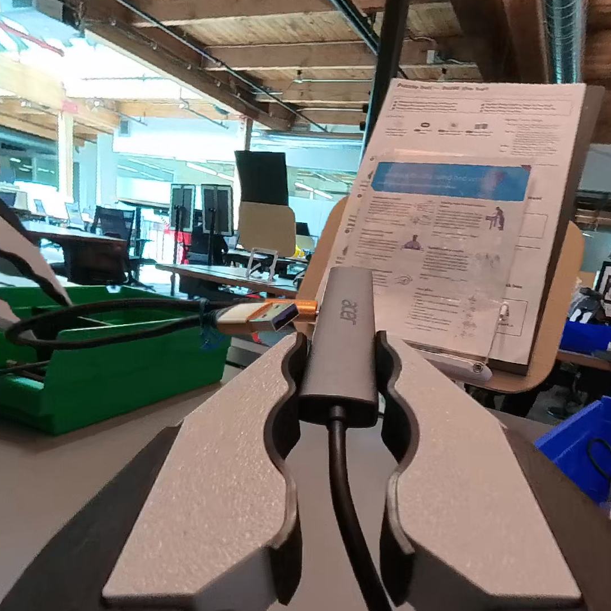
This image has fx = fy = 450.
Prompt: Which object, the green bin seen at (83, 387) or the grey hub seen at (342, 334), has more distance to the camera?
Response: The green bin, I'd say.

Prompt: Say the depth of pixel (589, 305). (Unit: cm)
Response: 208.0 cm or so.

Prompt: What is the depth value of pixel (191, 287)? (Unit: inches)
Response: Looks like 100.4 in.

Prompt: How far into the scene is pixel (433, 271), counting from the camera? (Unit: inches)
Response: About 23.1 in.

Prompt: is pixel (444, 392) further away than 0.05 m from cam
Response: yes

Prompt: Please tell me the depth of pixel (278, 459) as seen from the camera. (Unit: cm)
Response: Its depth is about 8.3 cm.

